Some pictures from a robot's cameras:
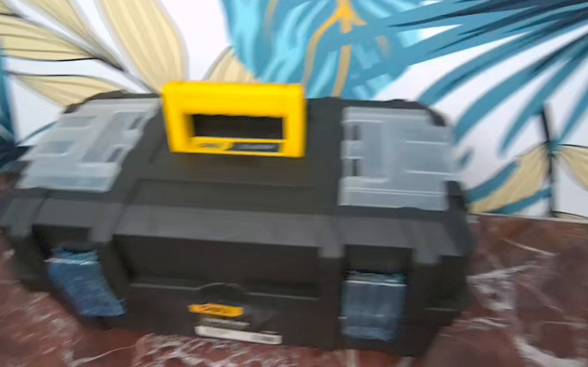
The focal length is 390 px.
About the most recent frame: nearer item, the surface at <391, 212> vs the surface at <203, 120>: the surface at <391, 212>
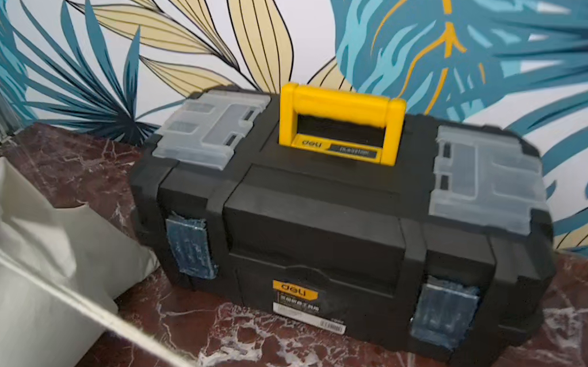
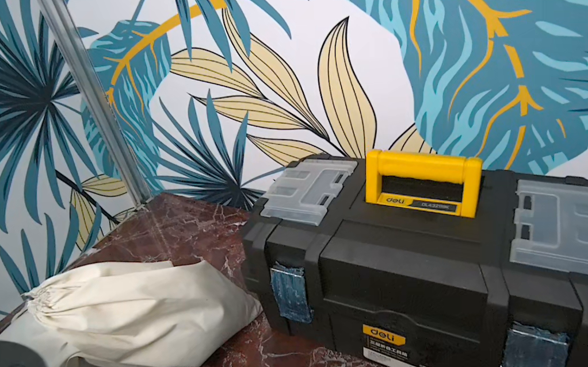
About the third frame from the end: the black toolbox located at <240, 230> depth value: 30.4 centimetres
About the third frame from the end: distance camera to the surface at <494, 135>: 48.6 centimetres
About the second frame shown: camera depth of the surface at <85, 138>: 75.2 centimetres
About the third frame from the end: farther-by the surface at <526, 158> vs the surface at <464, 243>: 21.4 centimetres
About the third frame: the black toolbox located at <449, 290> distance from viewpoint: 35.6 centimetres
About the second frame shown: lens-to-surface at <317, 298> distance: 40.2 centimetres
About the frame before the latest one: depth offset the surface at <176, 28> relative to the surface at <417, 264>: 24.2 centimetres
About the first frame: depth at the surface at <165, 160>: 35.2 centimetres
